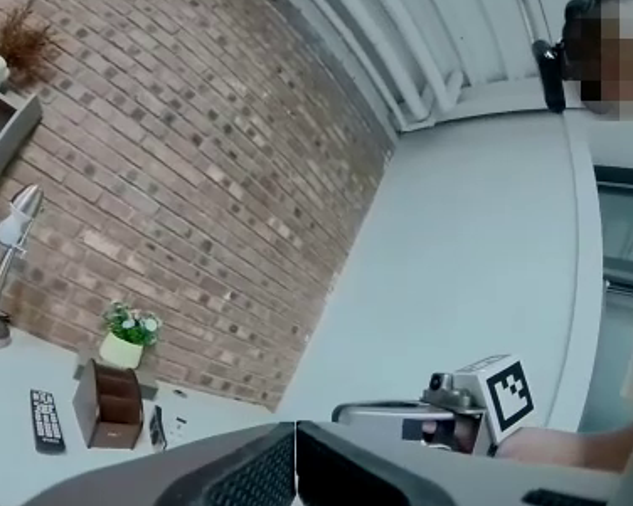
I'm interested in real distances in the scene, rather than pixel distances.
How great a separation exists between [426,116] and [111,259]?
1.73m

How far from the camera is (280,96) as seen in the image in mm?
1096

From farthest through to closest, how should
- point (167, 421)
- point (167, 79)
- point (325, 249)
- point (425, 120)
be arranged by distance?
1. point (425, 120)
2. point (325, 249)
3. point (167, 79)
4. point (167, 421)

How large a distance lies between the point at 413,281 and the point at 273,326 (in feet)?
2.25

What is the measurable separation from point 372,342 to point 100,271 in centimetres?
109.4

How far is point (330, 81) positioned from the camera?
1.33m

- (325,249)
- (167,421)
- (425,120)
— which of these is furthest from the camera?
(425,120)

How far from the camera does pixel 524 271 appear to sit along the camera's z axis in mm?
899

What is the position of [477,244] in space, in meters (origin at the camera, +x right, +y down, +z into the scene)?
(0.735, -0.060, 1.088)

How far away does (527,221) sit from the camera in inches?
39.46

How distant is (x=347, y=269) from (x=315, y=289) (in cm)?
23.4

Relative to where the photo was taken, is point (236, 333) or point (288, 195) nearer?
point (236, 333)

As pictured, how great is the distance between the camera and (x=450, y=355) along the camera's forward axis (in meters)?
0.88

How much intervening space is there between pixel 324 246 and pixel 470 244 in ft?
2.31

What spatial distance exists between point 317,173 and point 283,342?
0.84 meters

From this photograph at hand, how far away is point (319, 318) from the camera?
131.5 cm

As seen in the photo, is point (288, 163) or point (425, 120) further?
point (425, 120)

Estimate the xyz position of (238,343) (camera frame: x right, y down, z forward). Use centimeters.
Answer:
(-32.7, 37.5, 97.8)

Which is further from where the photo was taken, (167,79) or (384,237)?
(384,237)

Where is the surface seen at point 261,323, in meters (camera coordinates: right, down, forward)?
(-0.239, 0.306, 1.058)

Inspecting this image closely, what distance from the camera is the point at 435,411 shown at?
0.639ft

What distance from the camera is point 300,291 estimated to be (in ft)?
3.98

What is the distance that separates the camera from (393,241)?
1356mm
